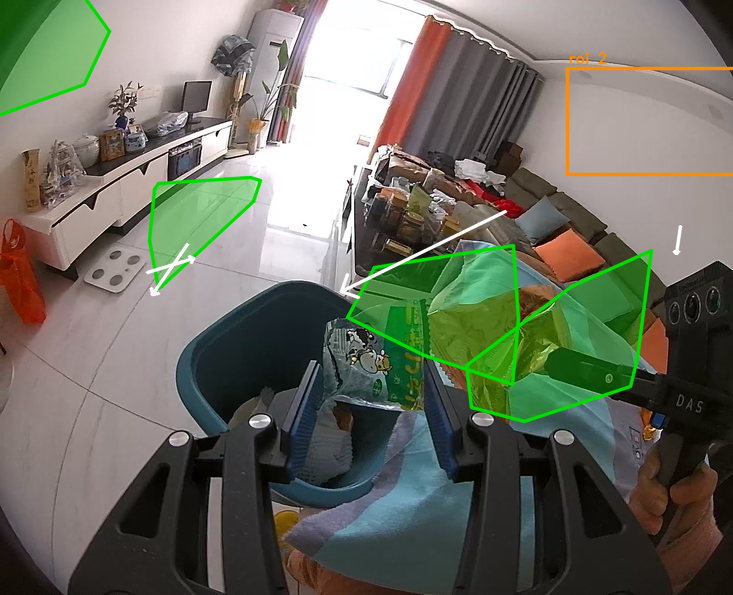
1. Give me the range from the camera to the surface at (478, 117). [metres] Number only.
2.80
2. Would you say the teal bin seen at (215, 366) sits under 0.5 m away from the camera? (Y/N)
Y
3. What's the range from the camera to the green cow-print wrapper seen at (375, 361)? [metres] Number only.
0.12
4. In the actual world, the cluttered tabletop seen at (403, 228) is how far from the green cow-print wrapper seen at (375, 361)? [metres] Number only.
0.96
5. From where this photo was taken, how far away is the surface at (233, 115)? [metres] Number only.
2.13
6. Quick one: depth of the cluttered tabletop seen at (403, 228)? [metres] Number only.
1.03
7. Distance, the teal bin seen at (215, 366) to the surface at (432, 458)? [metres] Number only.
0.21
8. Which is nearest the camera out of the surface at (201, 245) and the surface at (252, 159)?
surface at (201, 245)
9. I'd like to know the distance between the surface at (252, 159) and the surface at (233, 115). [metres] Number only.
0.56
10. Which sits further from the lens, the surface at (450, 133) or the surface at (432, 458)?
surface at (450, 133)
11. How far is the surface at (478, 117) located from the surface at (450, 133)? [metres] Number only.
0.45
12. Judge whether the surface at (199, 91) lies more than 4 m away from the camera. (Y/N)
N
